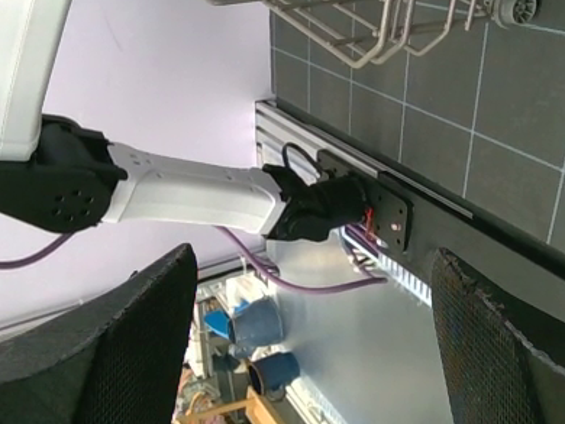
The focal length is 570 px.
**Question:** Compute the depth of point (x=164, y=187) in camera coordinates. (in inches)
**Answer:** 21.2 in

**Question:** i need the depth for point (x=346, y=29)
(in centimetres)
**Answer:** 67.8 cm

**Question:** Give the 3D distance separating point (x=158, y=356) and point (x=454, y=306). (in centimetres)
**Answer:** 5.9 cm

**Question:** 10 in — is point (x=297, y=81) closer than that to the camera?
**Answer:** nope

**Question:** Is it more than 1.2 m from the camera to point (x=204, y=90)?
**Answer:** nope

